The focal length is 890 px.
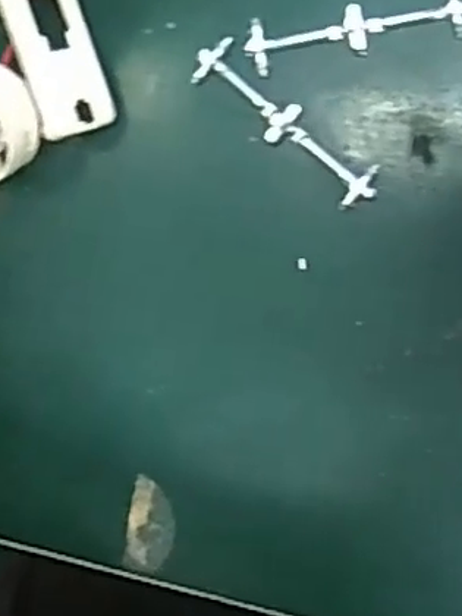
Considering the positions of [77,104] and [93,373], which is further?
[93,373]

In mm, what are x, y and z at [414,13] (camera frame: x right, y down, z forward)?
(57, -92, 268)

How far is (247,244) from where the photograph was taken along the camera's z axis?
29.3 cm

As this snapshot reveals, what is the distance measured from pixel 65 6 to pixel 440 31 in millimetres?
121

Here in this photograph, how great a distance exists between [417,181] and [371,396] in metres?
0.070

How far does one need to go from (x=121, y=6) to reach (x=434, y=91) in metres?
0.108

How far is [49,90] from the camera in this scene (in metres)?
0.281

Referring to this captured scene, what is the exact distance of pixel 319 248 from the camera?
28.8 cm

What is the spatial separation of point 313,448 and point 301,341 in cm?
3.4

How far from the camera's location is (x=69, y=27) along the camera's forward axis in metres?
0.286

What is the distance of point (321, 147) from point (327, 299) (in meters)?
0.049

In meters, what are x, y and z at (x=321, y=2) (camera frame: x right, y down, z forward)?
(0.029, -0.098, 0.276)

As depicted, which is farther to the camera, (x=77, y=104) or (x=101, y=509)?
(x=101, y=509)

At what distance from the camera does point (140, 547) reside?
1.033 ft

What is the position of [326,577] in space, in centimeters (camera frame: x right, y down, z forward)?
(3.1, 8.5, 29.7)

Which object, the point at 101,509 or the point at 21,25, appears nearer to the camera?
the point at 21,25

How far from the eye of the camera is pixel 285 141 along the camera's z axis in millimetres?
285

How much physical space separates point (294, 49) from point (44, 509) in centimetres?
17.7

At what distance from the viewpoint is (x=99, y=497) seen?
316 mm

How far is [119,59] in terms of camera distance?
0.969 feet

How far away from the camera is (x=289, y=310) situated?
29.2 centimetres
